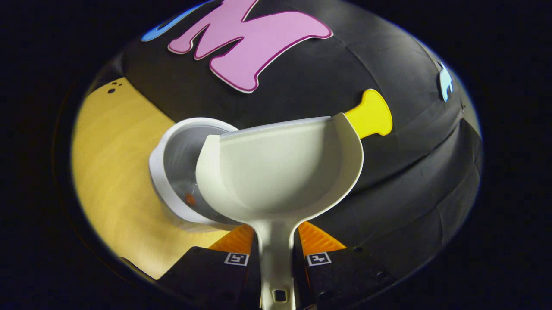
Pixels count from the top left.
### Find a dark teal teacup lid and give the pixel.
I can't find the dark teal teacup lid in this picture.

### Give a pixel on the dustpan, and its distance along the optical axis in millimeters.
column 280, row 172, 172 millimetres

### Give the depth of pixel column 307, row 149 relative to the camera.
177 millimetres

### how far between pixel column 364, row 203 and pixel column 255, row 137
489 millimetres

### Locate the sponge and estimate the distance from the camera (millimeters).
I can't see the sponge here.

